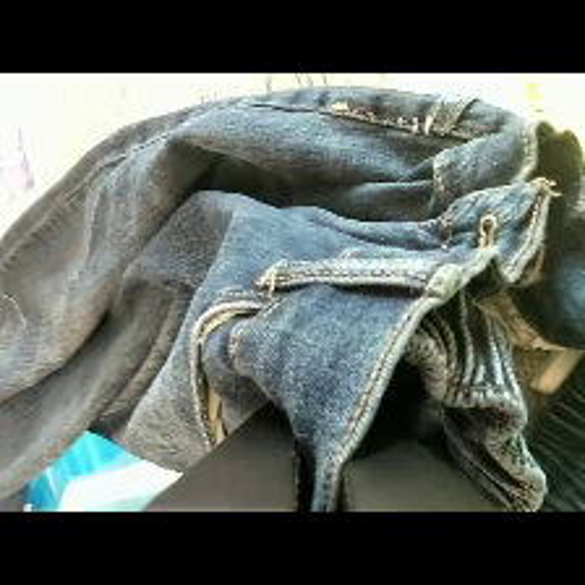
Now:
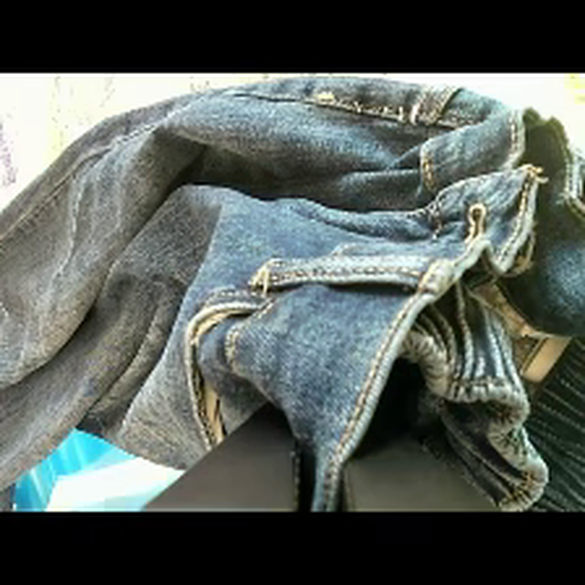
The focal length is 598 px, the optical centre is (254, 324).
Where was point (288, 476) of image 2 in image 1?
on the gripper
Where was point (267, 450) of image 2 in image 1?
on the gripper
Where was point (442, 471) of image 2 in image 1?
on the gripper
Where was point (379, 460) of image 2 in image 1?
on the gripper
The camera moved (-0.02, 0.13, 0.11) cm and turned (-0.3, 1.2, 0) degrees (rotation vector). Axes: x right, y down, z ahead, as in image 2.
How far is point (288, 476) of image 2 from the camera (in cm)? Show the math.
Match in image 1: it moves with the camera, so can't triangulate
Depth by eye ≈ 11.0 cm
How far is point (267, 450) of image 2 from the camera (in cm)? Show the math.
Match in image 1: it moves with the camera, so can't triangulate
Depth by eye ≈ 11.9 cm
